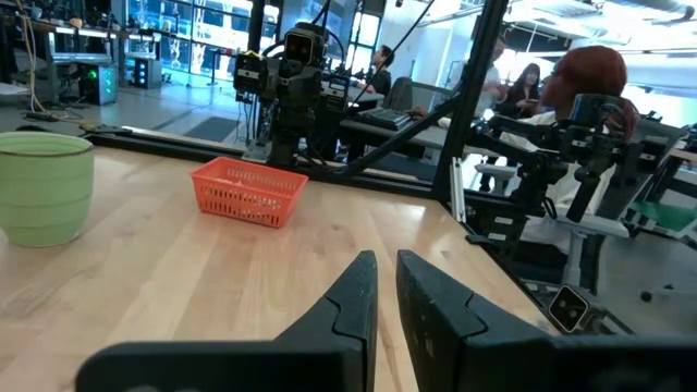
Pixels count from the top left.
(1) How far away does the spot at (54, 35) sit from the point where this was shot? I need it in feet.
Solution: 12.2 feet
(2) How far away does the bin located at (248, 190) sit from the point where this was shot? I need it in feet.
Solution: 1.6 feet
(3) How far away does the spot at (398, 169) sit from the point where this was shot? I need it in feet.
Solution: 3.3 feet
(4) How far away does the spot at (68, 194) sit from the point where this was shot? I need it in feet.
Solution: 1.1 feet
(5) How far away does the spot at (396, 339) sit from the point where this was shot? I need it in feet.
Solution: 1.1 feet
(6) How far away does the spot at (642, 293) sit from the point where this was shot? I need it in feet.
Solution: 8.1 feet
